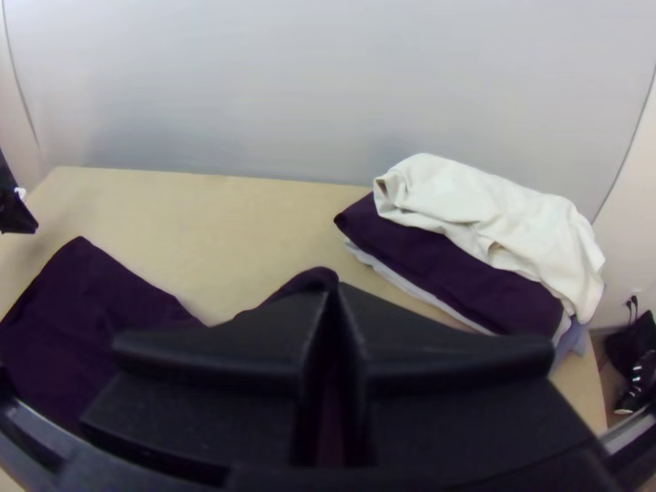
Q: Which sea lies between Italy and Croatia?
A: The Adriatic Sea
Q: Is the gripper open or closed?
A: The gripper looks closed or nearly closed, with its two fingers close together.
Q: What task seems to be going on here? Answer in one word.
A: Folding
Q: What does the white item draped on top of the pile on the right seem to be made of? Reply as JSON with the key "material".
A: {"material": "fabric"}
Q: how far away is pixel (502,182) from the wall @ (307,82)
Measure in millimeters. Tell me briefly.
A: Around 394mm, point to point.
